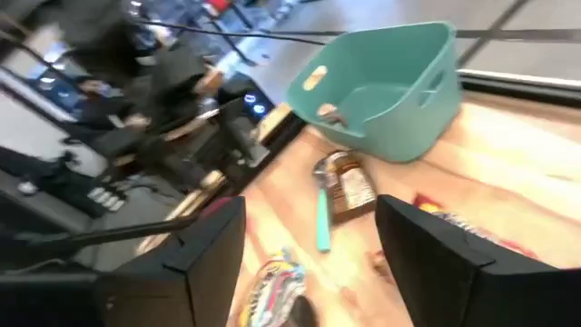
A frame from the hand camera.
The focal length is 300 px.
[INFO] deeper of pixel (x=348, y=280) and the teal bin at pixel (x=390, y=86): the teal bin at pixel (x=390, y=86)
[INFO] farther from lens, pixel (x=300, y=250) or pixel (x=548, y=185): pixel (x=300, y=250)
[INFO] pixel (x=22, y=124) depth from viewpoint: 303.7 centimeters
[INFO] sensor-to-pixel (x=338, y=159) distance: 49.3 centimeters
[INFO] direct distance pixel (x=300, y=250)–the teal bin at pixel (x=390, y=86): 35.3 centimeters
